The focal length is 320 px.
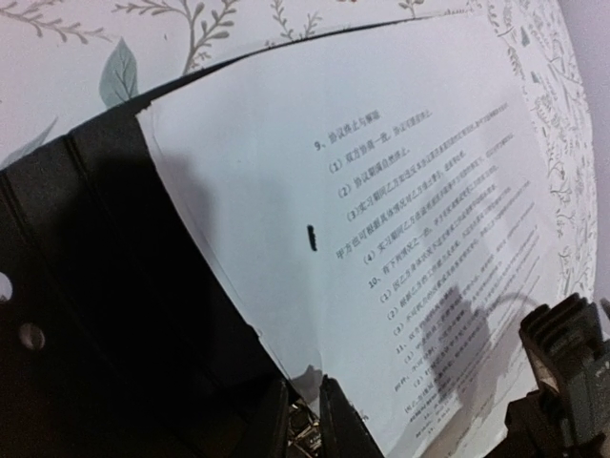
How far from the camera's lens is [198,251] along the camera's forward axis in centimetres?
8.2

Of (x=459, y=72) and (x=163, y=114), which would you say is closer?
(x=163, y=114)

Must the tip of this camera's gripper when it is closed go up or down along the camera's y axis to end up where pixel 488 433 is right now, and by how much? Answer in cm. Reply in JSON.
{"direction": "down", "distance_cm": 10.1}

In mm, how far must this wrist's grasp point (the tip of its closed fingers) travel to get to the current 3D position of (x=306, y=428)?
18

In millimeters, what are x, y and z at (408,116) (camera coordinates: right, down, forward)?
(43, -44, 123)

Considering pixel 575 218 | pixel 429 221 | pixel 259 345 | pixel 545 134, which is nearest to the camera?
pixel 259 345

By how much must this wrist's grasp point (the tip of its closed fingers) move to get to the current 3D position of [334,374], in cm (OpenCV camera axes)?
(1.1, 0.0, 1.2)

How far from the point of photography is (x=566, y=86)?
278 mm

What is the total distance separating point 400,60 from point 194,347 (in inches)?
5.18

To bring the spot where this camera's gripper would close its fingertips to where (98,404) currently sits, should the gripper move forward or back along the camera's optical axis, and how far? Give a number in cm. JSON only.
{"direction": "back", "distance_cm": 2.6}

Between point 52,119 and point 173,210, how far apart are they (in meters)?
0.041

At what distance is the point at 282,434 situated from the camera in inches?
2.85

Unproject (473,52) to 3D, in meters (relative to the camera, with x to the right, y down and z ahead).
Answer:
(0.101, -0.101, 0.155)

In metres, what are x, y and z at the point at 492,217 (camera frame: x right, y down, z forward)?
(0.105, -0.004, 0.159)

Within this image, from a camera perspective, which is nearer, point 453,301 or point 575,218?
point 453,301

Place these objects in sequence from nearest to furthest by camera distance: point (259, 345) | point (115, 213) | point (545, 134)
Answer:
point (115, 213) < point (259, 345) < point (545, 134)

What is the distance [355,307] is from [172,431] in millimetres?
73

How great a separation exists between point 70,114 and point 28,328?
55 millimetres

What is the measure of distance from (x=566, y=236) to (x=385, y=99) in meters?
0.278

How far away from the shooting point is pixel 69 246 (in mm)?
64

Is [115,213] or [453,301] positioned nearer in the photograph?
[115,213]

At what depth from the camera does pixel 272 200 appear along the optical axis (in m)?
0.093

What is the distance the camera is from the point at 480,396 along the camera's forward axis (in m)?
0.165

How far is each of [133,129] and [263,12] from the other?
0.057m

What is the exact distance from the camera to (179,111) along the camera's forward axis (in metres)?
0.079

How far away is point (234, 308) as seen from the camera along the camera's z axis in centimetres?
8.7

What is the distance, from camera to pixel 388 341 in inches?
4.66
